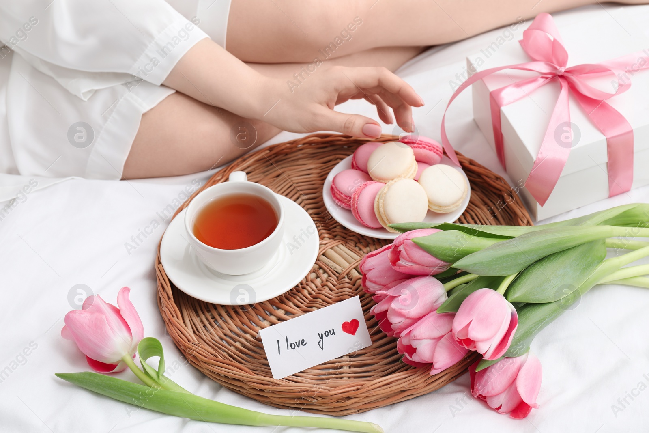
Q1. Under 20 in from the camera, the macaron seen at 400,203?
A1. no

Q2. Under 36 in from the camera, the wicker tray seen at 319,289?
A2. yes

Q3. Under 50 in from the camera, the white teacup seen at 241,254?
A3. yes

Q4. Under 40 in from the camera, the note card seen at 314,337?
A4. yes

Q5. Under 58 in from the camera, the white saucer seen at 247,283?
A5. yes

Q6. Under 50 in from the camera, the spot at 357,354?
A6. yes

